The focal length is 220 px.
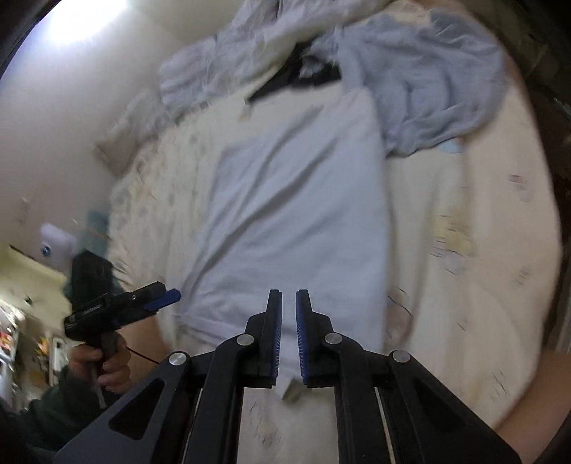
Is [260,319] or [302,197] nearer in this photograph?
[260,319]

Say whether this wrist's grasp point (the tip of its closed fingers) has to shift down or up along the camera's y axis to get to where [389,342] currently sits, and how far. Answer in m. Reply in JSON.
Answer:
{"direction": "down", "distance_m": 0.041}

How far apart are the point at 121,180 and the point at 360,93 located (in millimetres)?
1536

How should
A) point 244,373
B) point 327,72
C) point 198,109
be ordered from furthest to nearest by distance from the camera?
point 198,109 → point 327,72 → point 244,373

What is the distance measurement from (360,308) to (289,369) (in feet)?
0.300

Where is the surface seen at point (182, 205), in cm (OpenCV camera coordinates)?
(-23.1, -8.0, 45.7)

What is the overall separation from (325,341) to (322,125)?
0.961ft

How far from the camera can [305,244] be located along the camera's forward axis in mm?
229

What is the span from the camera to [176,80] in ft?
2.603

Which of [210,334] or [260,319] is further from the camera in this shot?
[210,334]

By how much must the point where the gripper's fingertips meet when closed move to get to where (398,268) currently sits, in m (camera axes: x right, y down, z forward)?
(0.090, -0.014, 0.032)

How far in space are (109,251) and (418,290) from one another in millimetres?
822

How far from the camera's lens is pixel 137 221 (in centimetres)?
64.2

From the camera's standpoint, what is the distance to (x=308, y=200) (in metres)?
0.249

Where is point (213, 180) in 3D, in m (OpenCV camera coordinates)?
(-0.142, -0.119, 0.410)

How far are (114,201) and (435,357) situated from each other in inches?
59.92

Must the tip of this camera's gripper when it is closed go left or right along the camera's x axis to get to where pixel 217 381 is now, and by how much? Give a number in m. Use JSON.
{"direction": "left", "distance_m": 0.023}

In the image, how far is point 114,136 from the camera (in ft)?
3.400

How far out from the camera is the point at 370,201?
200 mm

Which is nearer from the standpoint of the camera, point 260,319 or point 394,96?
point 260,319

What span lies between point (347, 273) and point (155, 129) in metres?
1.411

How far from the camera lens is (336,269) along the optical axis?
0.646ft

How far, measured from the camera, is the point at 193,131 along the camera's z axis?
0.668 m

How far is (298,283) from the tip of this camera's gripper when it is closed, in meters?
0.088

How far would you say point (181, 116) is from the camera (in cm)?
89.4

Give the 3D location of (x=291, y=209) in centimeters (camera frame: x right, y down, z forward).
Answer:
(0.8, -3.7, 25.8)

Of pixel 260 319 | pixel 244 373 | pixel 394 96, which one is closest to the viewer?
pixel 244 373
